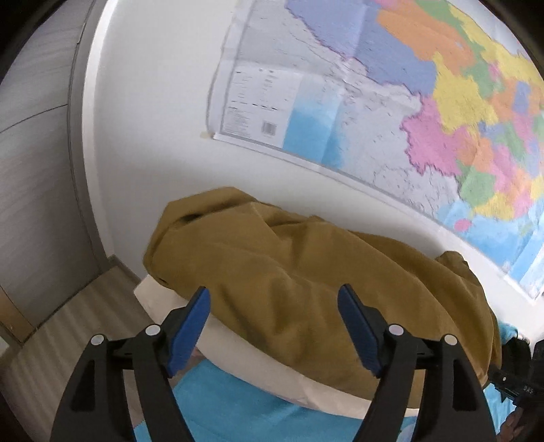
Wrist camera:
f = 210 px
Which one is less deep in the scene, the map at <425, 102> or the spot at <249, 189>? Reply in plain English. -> The closer one is the map at <425, 102>.
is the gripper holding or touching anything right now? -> it doesn't look like it's holding anything, though its dark fingers are right by the brown cloth.
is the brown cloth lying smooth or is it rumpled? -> rumpled
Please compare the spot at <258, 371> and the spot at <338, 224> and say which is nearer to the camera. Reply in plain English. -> The spot at <258, 371> is nearer.
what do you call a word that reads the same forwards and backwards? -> a word like that is called a palindrome.
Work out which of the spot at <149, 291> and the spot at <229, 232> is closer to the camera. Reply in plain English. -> The nearer one is the spot at <229, 232>.
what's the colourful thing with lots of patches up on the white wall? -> a map
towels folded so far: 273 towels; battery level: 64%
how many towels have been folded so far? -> 273 towels have been folded so far.
